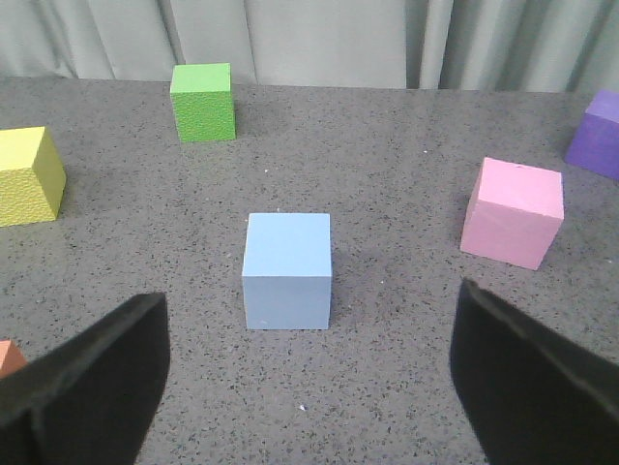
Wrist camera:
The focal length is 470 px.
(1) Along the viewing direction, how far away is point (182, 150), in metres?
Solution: 0.509 metres
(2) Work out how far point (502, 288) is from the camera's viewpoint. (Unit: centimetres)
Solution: 37.9 centimetres
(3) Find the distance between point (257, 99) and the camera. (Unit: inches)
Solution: 23.3 inches
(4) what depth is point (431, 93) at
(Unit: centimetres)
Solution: 61.0 centimetres
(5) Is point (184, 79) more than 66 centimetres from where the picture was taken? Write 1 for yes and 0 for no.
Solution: 0
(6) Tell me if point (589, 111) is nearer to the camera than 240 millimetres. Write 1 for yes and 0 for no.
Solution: 0
